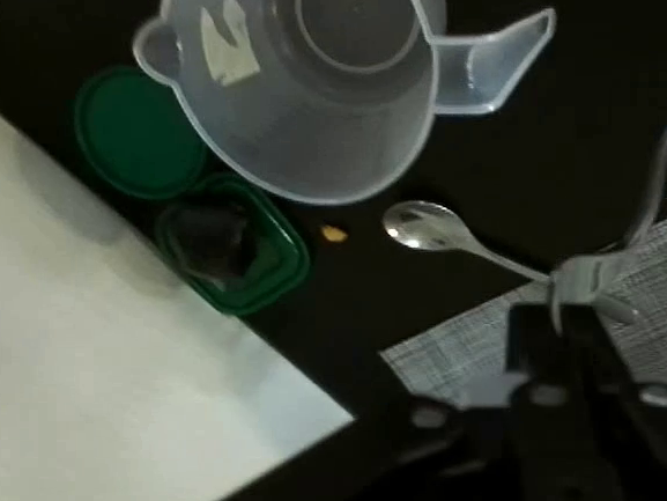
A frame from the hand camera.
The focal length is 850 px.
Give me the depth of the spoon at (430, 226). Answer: It's roughly 52.7 centimeters from the lens.
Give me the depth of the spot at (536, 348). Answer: It's roughly 14.5 centimeters from the lens.
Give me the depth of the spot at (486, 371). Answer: It's roughly 57.8 centimeters from the lens.
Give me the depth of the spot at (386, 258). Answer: It's roughly 55.8 centimeters from the lens.
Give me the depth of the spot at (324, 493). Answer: It's roughly 10.2 centimeters from the lens.
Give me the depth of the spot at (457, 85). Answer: It's roughly 37.8 centimeters from the lens.
